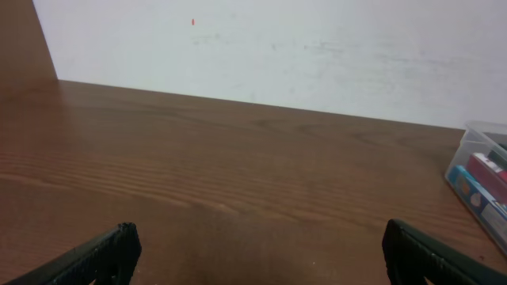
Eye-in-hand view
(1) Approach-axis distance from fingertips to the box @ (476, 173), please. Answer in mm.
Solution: approximately 241 mm
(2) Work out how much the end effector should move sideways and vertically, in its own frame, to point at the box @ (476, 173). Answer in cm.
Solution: right 32.0 cm, then down 12.9 cm
